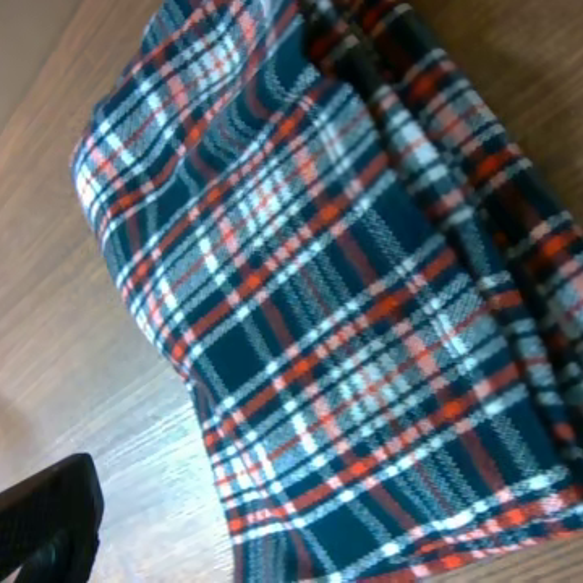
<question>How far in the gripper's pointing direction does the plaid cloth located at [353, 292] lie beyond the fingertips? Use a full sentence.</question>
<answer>In the pointing direction, the distance still to close between the jaws and the plaid cloth is 3.2in.</answer>
